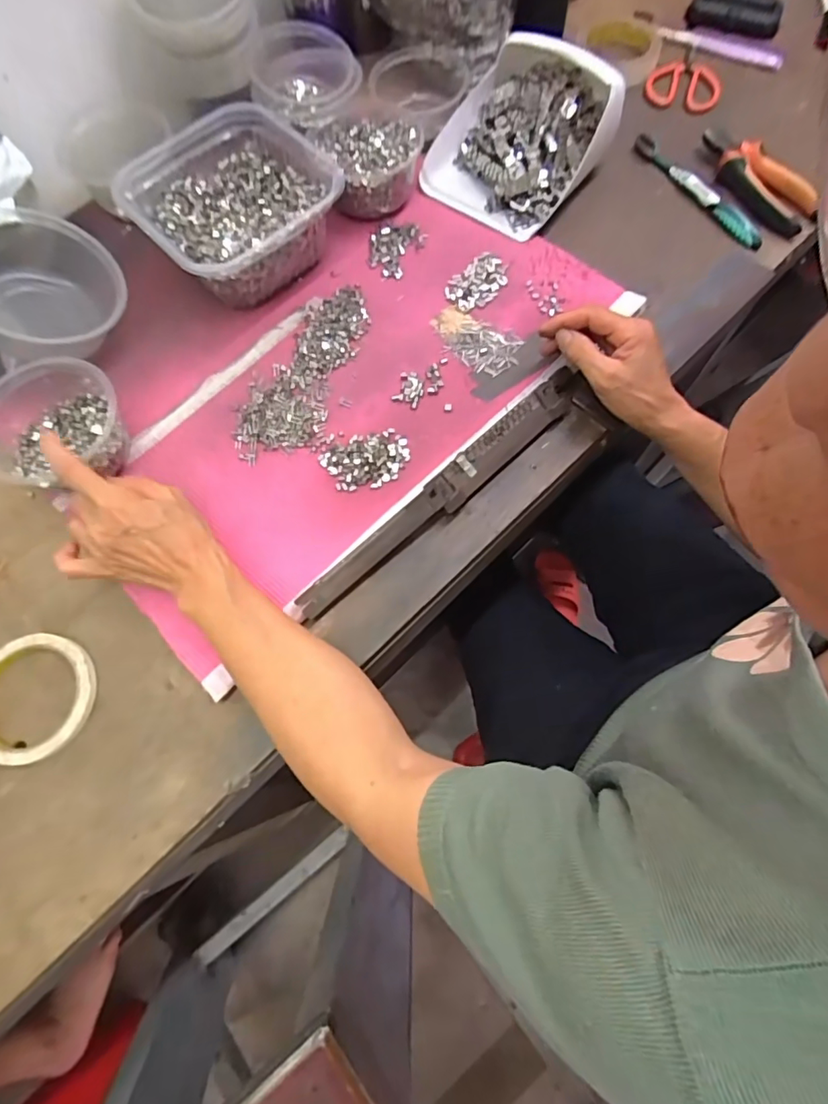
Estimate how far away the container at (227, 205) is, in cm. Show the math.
Edges: (170, 136), (312, 267)
True size parallel to the image plane ≈ 18.7 cm
Size in pixels = √((312 - 170)² + (267 - 136)²) = 193 px
Focal length ≈ 540 px
Depth = focal length × true size / size in pixels = 540 × 18.7 / 193 = 52.3 cm
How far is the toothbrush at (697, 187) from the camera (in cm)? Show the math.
Edges: (637, 137), (760, 246)
True size parallel to the image plane ≈ 17.4 cm
Size in pixels = √((760 - 637)² + (246 - 137)²) = 164 px
Depth = focal length × true size / size in pixels = 540 × 17.4 / 164 = 57.3 cm
